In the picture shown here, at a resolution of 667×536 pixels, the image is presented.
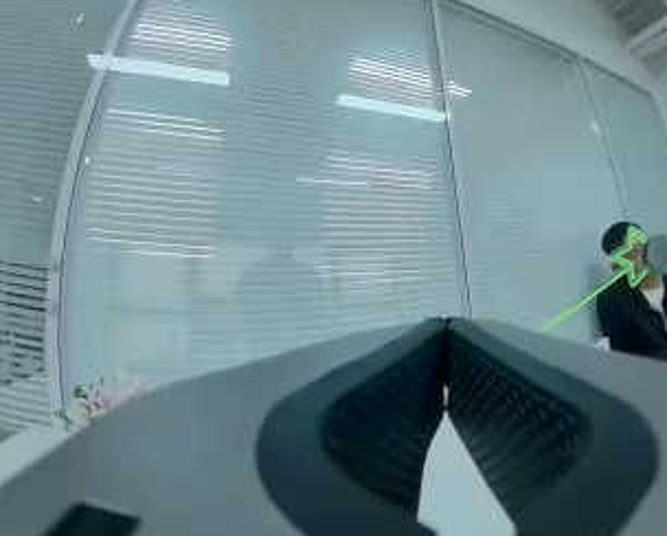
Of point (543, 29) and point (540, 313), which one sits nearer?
point (540, 313)

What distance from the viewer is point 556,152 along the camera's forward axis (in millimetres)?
1120

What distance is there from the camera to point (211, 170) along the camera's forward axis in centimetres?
83.4

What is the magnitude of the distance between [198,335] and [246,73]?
0.69 meters

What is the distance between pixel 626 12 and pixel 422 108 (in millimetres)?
2531

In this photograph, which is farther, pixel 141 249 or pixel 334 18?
pixel 334 18

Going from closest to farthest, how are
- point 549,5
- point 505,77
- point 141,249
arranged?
1. point 141,249
2. point 505,77
3. point 549,5

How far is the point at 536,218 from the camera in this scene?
1060 mm

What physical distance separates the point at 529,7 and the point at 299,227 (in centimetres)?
168.2

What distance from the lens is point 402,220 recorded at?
0.95m

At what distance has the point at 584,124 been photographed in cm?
119.2

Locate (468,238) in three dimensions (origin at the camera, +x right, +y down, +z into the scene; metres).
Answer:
(0.415, -0.078, 0.988)

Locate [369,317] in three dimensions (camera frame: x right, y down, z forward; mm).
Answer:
(92, 132, 916)

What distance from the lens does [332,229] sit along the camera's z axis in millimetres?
902

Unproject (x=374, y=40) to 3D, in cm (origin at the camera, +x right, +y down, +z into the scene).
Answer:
(10.1, -76.6, 95.5)

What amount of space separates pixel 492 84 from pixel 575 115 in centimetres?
55.4

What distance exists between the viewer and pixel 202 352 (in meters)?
0.82

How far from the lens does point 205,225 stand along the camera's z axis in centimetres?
82.9

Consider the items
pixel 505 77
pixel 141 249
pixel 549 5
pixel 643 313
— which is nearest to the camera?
pixel 141 249

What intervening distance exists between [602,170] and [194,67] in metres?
1.73

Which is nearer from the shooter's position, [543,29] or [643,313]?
[643,313]

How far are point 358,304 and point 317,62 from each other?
72.5 centimetres

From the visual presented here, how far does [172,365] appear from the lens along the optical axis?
0.80 metres
